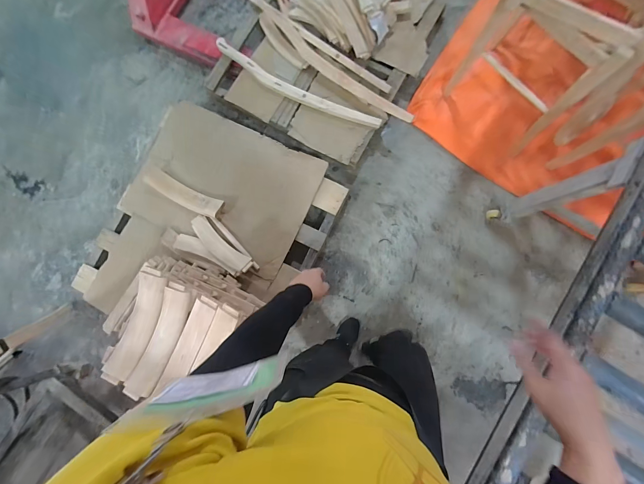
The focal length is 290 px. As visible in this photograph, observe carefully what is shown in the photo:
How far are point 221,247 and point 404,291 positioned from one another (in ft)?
2.87

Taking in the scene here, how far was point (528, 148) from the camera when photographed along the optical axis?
56.98 inches

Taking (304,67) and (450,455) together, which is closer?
(450,455)

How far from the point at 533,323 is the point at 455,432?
58.5 centimetres

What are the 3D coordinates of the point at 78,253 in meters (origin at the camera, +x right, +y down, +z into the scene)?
(-1.279, 0.062, 1.506)

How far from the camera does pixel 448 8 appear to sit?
1637mm

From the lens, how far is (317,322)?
1.36m

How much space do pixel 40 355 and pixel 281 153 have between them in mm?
1588

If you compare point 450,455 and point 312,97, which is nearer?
point 450,455

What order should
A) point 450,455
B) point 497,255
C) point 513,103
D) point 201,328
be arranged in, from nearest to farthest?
point 201,328
point 450,455
point 497,255
point 513,103

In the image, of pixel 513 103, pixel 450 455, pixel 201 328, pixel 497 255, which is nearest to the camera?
pixel 201 328

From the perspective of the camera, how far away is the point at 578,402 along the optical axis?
326 mm

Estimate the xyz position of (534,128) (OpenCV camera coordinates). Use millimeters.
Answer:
(923, -494, 1245)

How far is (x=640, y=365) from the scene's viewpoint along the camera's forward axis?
1.22 m

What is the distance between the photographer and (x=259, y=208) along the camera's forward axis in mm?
1364

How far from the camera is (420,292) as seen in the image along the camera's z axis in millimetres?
1337

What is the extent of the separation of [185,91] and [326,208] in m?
0.99

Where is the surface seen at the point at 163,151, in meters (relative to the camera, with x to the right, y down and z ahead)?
(-0.770, -0.437, 1.387)

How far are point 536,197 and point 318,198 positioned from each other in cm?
91.4

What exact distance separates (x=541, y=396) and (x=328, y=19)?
5.594 feet

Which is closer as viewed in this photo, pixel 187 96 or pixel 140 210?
pixel 140 210

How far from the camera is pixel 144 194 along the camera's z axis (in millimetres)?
1356

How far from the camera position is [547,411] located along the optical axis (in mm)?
340
